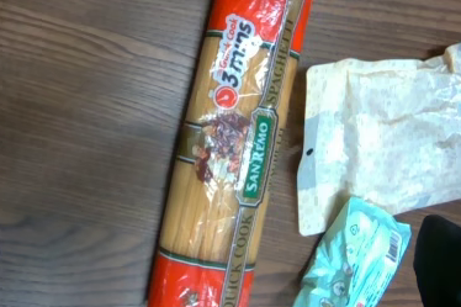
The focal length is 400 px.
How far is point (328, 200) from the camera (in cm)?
36.0
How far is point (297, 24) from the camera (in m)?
0.328
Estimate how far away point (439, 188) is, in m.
0.369
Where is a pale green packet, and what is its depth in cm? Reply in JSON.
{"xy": [363, 247], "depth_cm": 34.3}
